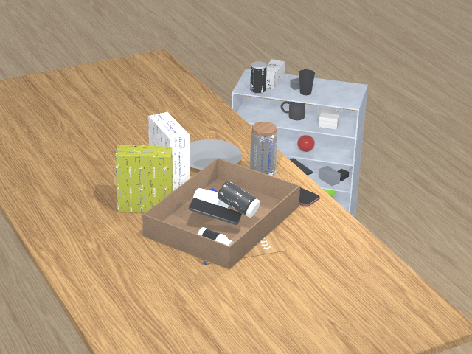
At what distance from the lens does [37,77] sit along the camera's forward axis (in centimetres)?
411.9

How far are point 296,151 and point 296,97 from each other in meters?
0.266

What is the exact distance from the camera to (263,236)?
3.219 m

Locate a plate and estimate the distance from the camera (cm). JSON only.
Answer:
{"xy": [212, 152], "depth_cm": 364.9}

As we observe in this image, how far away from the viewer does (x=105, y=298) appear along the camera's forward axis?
2.960 metres

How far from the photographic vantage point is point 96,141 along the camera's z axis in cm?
370.8

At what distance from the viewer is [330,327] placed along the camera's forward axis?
113.24 inches

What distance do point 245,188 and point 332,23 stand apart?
12.251 feet

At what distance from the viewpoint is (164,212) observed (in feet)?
10.762

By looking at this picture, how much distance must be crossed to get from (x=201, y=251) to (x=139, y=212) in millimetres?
305

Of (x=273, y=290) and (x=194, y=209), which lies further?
(x=194, y=209)

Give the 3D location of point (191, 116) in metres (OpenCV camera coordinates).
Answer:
(-0.157, -0.212, 3.876)

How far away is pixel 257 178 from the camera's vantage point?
3415mm

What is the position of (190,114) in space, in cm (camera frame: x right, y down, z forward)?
(-16.1, -22.1, 389.0)

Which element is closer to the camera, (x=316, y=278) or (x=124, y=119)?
(x=316, y=278)

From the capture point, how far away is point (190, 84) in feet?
13.451

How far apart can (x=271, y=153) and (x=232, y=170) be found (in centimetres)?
14.6

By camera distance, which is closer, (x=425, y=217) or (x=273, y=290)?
(x=273, y=290)
